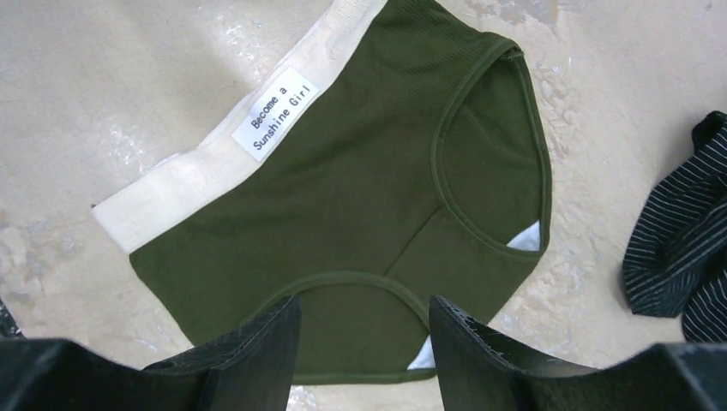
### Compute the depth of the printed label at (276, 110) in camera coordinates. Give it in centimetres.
25.9 centimetres

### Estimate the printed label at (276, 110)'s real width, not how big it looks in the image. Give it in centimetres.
2.9 centimetres

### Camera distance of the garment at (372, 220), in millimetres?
266 millimetres

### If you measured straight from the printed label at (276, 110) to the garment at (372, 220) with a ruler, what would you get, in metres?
0.102 metres

